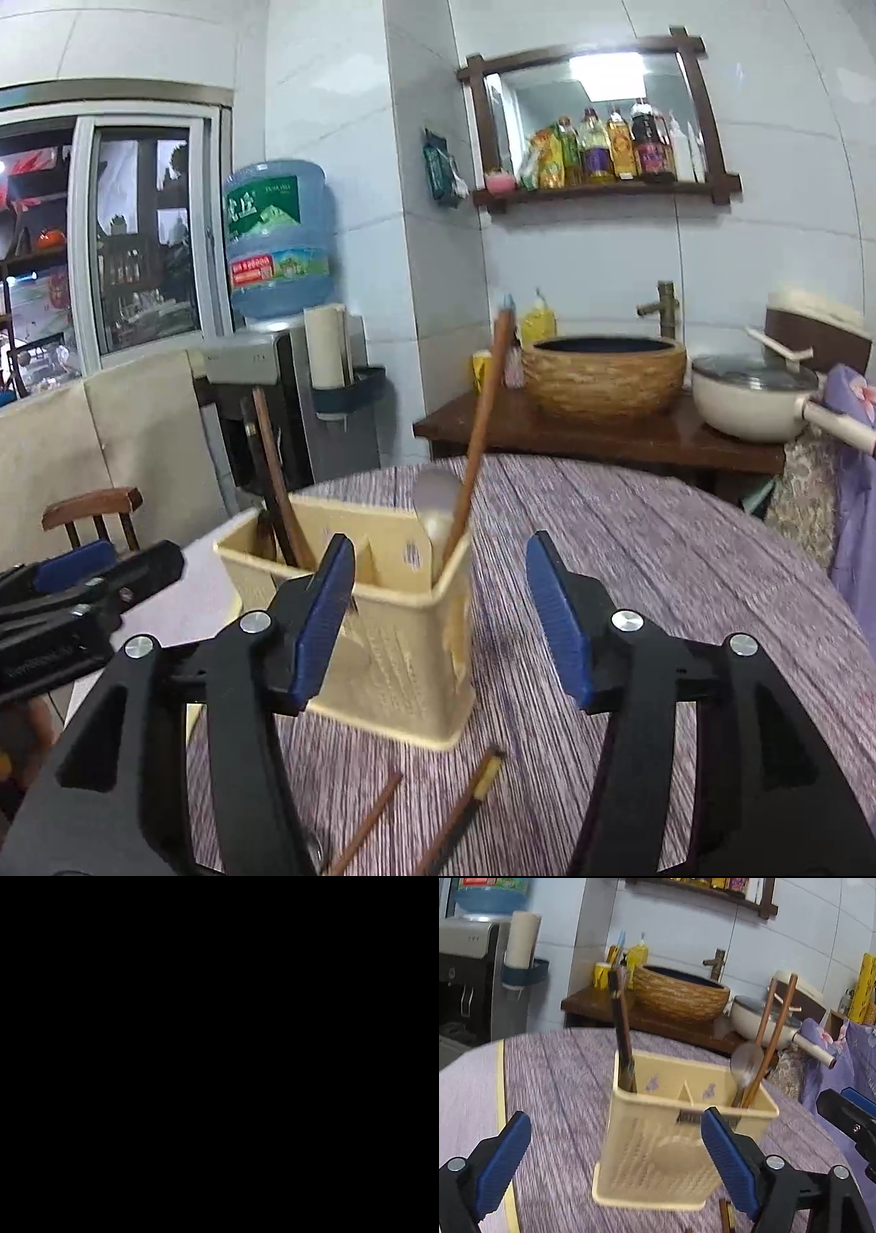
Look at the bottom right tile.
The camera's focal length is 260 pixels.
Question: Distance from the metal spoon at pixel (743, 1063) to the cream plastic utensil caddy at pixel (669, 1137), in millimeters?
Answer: 103 millimeters

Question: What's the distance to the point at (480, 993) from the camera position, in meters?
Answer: 0.599 meters

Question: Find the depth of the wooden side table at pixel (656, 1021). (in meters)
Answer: 0.828 meters

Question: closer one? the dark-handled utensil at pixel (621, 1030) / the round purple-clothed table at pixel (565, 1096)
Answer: the dark-handled utensil

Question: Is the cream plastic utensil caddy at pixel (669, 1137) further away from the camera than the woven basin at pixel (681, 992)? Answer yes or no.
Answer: no

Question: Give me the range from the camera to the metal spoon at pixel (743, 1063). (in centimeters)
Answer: 23.7 centimeters

